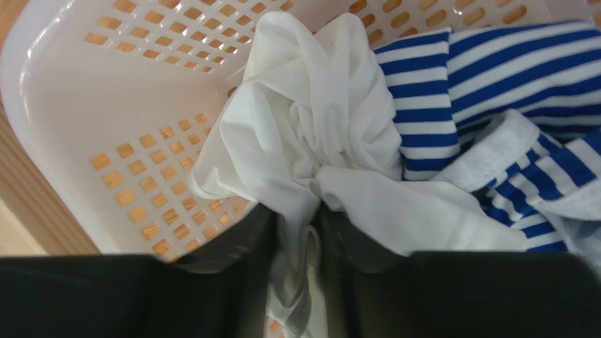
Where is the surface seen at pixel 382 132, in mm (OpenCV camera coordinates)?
(33, -13, 116)

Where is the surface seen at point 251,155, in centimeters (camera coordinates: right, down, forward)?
(-1.7, -0.5, 11.8)

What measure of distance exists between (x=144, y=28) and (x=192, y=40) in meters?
0.027

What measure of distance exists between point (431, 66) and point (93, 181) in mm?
152

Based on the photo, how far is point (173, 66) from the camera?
0.165m

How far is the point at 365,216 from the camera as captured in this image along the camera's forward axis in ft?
0.351

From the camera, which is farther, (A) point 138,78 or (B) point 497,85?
(A) point 138,78

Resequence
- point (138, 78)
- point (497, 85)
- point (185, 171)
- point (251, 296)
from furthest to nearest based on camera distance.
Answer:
point (185, 171) > point (138, 78) > point (497, 85) > point (251, 296)

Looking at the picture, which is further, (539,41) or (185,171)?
(185,171)

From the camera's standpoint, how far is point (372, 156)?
11.4 cm

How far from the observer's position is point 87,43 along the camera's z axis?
0.124m

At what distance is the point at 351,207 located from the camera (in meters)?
0.107

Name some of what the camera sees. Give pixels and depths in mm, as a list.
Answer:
- blue-and-white striped garment (494, 91): 102 mm
- white basket (84, 105): 140 mm

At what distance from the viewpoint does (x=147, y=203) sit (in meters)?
0.154

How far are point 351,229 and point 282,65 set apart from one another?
0.072m

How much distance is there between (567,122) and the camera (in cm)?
10.1

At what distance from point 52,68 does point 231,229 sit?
104 mm

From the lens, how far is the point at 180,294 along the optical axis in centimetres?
4.3
